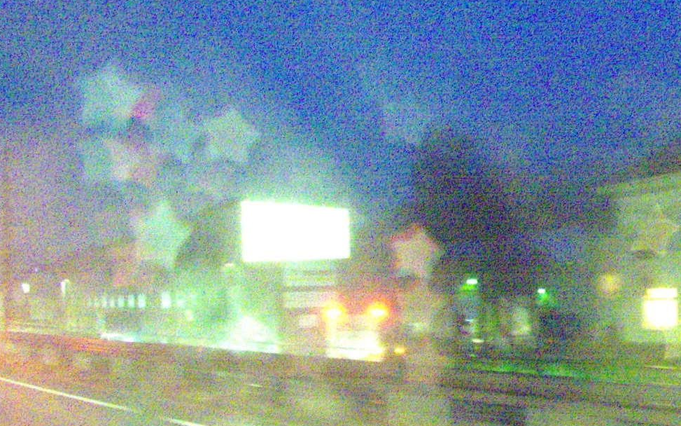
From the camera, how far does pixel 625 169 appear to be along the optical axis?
36.4 metres

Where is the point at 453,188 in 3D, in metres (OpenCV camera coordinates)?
(7.65, -1.64, 47.01)

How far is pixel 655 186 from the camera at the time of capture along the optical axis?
113 feet

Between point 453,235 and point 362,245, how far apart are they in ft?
39.4

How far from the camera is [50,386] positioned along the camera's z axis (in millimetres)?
14445

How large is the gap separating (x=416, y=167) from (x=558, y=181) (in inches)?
446

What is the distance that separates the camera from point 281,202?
6498cm

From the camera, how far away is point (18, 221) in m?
39.9

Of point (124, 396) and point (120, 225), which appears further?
point (120, 225)

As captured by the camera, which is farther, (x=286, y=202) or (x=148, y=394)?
(x=286, y=202)

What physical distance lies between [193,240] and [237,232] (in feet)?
38.1

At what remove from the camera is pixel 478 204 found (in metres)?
47.4

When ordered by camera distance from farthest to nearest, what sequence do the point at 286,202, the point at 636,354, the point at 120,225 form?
1. the point at 286,202
2. the point at 120,225
3. the point at 636,354

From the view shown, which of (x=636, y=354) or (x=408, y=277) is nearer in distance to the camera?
(x=636, y=354)

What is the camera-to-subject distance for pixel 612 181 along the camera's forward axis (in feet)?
119

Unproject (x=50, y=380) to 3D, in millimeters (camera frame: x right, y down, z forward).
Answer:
(-5825, 3375, 15161)

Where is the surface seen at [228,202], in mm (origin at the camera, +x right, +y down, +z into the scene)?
(-9807, -750, 66234)

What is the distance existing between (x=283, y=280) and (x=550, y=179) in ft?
72.3

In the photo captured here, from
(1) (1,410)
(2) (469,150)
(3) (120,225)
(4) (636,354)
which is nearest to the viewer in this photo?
(1) (1,410)

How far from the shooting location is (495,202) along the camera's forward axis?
46.9 meters

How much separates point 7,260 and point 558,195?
36649 mm

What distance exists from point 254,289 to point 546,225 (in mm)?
24321

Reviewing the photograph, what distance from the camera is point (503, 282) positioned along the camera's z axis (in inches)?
2050
